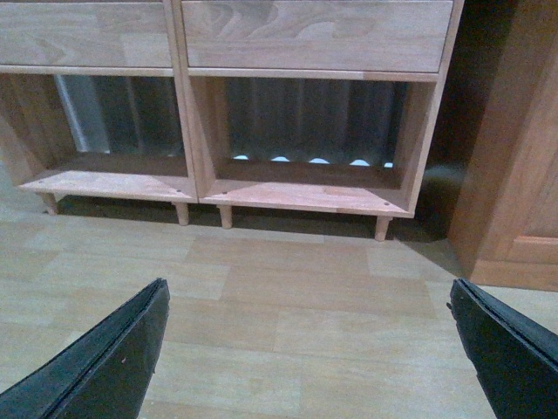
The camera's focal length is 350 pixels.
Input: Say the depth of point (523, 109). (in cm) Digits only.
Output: 68.3
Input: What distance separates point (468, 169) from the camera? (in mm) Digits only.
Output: 890
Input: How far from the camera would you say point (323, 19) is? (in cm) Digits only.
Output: 72.3
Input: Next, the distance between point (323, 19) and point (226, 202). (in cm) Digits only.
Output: 55.4
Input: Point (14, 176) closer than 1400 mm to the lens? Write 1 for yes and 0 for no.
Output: 1
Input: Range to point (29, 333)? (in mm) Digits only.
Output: 739
